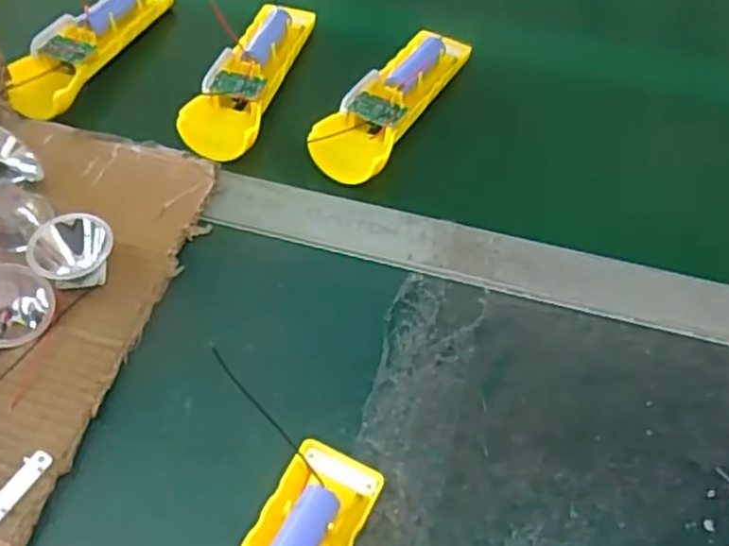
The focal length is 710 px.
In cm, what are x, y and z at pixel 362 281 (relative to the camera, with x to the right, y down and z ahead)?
(-0.1, 0.5, 41.2)

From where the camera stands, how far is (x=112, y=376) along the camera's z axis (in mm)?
361

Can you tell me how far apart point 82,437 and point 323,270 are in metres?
0.158

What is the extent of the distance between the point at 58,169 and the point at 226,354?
0.172 meters

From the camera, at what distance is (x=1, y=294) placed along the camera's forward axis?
37.2cm

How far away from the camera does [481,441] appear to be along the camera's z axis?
360 mm

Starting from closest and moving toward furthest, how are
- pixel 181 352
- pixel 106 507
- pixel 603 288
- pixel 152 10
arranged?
pixel 106 507
pixel 181 352
pixel 603 288
pixel 152 10

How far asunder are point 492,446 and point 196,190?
0.748 feet

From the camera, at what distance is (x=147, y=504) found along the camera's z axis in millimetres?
334

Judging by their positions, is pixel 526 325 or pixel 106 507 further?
pixel 526 325

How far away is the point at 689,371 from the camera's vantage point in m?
0.390

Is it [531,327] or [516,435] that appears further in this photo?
[531,327]

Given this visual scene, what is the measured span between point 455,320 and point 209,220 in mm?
158

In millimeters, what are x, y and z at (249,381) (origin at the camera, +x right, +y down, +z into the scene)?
(-60, 56, 369)

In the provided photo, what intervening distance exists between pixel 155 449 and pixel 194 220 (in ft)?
0.457

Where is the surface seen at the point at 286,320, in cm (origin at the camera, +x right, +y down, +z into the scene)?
(-4.4, 2.6, 39.4)

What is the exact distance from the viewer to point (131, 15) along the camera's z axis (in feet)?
1.751

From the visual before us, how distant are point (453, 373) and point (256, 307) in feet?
0.373

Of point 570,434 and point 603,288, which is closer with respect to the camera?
point 570,434

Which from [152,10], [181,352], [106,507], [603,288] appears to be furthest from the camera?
[152,10]

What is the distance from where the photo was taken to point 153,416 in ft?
1.179

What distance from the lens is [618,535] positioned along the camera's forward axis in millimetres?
338

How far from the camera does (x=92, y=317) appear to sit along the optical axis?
377 mm
